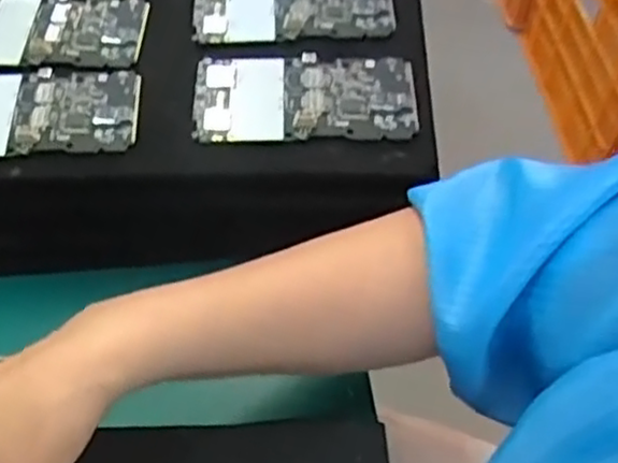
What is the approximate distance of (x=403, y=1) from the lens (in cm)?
49.8

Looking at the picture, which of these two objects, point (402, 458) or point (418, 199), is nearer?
point (418, 199)

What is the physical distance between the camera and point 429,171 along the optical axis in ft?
1.420

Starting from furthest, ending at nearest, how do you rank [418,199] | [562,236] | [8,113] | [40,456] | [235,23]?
1. [235,23]
2. [8,113]
3. [418,199]
4. [562,236]
5. [40,456]

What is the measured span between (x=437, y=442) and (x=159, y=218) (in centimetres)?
31.0

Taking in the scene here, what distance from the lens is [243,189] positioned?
431 millimetres

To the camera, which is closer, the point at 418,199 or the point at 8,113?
the point at 418,199

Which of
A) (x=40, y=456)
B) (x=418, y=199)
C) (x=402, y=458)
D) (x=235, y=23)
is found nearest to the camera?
(x=40, y=456)

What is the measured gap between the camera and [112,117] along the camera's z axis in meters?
0.441

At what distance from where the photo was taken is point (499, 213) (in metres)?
0.356

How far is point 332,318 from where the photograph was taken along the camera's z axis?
1.155 ft

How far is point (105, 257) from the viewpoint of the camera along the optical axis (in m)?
0.488

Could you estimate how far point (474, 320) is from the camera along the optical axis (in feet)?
1.150

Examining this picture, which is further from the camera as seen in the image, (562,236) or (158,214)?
(158,214)

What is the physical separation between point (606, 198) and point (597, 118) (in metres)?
1.049

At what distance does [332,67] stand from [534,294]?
0.649 feet

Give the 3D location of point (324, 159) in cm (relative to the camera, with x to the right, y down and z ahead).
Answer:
(0.8, -4.0, 42.7)

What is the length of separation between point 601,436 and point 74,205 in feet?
1.020

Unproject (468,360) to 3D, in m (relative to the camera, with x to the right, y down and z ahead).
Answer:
(0.074, 0.061, 0.364)

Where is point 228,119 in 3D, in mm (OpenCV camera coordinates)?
(-48, -65, 437)

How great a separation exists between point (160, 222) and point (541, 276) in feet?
0.755

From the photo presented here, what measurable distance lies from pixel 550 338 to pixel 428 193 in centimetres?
9.6

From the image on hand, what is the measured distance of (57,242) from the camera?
47.8 centimetres
